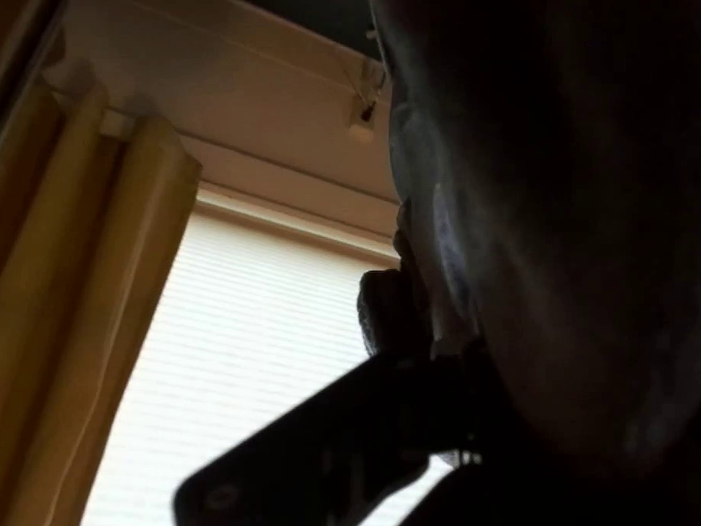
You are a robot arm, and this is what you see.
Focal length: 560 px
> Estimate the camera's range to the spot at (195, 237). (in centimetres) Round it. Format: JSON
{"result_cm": 145}
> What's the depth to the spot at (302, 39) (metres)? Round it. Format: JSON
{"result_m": 1.87}
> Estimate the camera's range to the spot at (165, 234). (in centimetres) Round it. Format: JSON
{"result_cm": 129}
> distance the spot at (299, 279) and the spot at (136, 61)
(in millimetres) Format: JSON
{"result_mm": 744}
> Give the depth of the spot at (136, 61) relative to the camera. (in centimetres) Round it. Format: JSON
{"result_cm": 158}
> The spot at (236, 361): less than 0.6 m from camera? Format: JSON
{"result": false}
